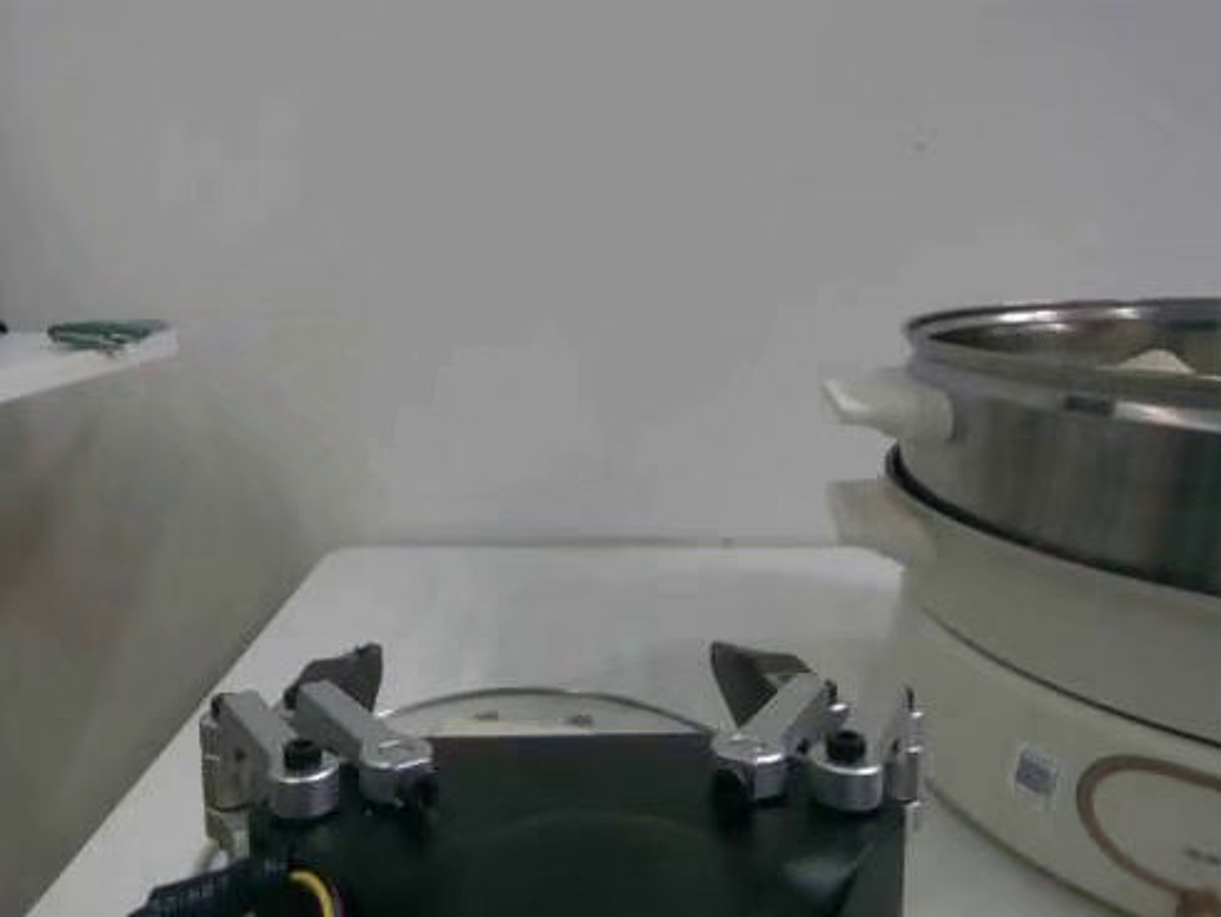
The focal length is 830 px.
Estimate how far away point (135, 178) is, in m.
0.704
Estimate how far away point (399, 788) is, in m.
0.162
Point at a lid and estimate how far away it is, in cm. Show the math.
Position in the image: (512, 711)
Edges: (389, 711), (666, 711)
Size in the image = 666 - 389 = 277 px
Physical size ≈ 16.5 cm
Distance = focal length * physical size / size in the image = 830 * 16.5 / 277 = 49.4 cm
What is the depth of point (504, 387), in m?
0.717
